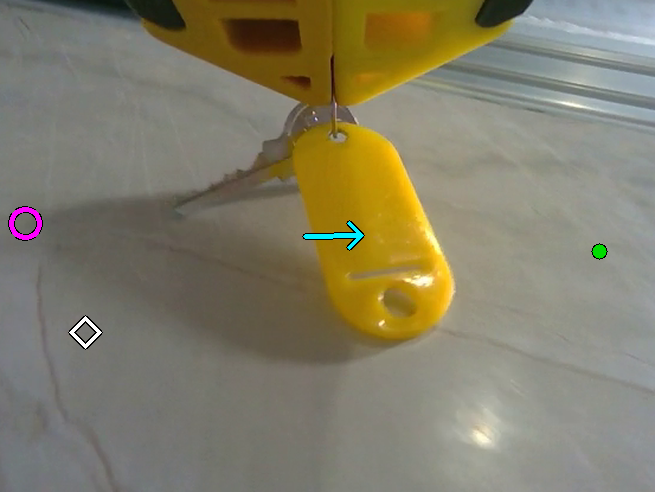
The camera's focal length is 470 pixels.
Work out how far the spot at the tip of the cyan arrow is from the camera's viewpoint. Around 3.2 inches
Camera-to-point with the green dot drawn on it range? Around 3.7 inches
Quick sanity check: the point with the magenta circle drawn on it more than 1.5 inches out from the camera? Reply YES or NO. YES
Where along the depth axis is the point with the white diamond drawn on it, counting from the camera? Around 2.9 inches
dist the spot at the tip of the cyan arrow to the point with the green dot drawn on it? Around 2.0 inches
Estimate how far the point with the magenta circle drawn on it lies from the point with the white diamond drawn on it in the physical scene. Around 1.3 inches
